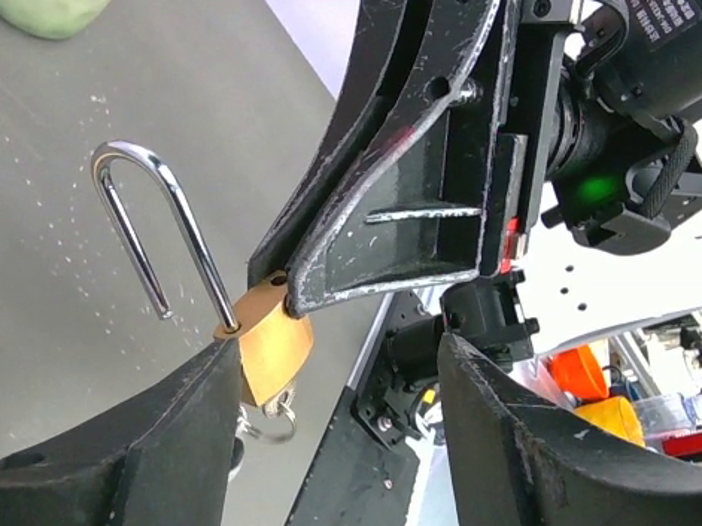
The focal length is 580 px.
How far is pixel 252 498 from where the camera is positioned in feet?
1.315

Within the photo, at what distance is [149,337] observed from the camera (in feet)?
1.265

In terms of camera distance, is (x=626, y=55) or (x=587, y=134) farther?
(x=587, y=134)

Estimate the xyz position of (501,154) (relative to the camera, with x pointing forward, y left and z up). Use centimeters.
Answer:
(20.0, -5.1, 3.7)

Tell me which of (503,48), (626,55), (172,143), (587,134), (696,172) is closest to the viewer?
(503,48)

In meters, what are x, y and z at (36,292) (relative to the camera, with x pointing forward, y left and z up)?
(0.335, 0.185, -0.017)

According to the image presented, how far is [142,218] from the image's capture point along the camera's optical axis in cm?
41.9

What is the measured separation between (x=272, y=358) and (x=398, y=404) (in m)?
0.412

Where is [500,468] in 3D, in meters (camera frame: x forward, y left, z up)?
(0.088, -0.023, -0.031)

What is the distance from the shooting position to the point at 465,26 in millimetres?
181

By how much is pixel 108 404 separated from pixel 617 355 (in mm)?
1273

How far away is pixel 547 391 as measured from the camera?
35.11 inches

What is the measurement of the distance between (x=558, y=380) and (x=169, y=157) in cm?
71.7

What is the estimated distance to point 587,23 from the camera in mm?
244

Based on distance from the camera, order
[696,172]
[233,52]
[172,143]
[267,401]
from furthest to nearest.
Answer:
1. [233,52]
2. [172,143]
3. [696,172]
4. [267,401]

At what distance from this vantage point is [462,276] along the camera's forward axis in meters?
0.205

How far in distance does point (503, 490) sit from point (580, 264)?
1.451ft

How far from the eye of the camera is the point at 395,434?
54.3 centimetres

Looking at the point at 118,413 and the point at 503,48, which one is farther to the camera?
the point at 503,48

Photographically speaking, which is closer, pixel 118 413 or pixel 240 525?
pixel 118 413

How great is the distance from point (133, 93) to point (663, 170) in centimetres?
38.0

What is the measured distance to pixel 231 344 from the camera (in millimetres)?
136

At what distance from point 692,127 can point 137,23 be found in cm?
43.0
